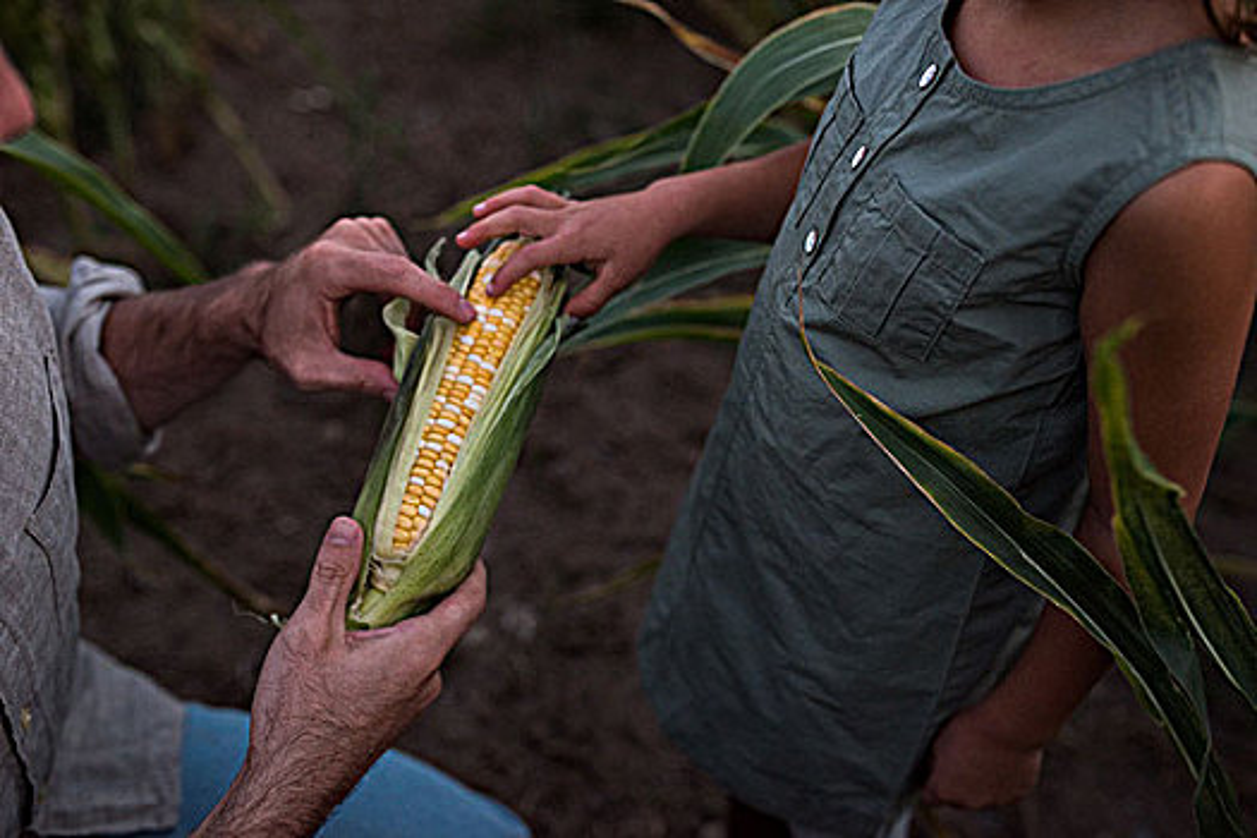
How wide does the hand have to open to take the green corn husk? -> 2.7 inches
